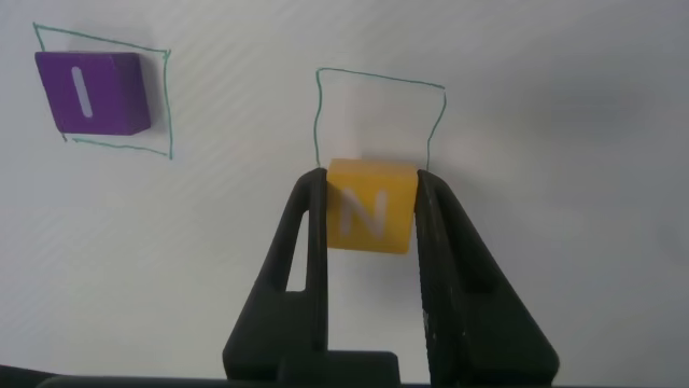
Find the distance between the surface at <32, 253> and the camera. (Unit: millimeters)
That's 175 mm.
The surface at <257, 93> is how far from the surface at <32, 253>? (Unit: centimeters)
That's roughly 14.6 cm.
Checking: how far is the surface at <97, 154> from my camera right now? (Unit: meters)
Somewhere near 0.152 m.
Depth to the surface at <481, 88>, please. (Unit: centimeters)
I'd say 13.4 cm.
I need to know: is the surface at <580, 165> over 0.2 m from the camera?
no
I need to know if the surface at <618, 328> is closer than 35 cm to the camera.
yes
